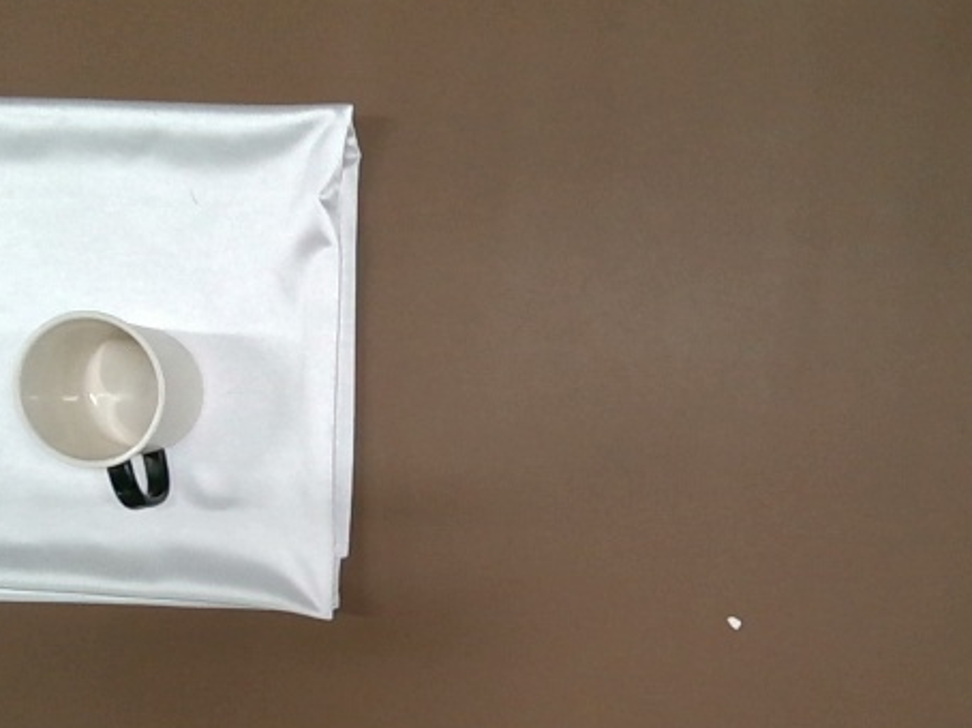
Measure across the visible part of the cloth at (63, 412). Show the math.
Actual size ≈ 34.6 cm
Edge pixels: (59, 600), (71, 101)
Apparent size = sqrt((71 - 59)^2 + (600 - 101)^2) = 499 px
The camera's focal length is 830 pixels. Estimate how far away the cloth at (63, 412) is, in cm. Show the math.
Depth = focal length * actual size / apparent size = 830 * 34.6 / 499 = 57.6 cm
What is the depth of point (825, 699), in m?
0.595
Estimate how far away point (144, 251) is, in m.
0.571
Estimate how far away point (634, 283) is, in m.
0.571
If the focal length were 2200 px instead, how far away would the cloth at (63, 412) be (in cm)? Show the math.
Depth = focal length * actual size / apparent size = 2200 * 34.6 / 499 = 152.5 cm
